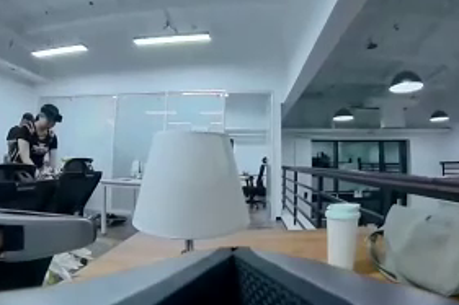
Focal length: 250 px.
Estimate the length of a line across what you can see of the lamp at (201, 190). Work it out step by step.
Real size ≈ 16.4 cm
Edges: (141, 190), (240, 190)
Apparent size = 240 - 141 = 99 px
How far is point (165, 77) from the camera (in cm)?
443.7
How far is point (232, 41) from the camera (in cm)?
443.3
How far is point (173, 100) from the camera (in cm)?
433.0
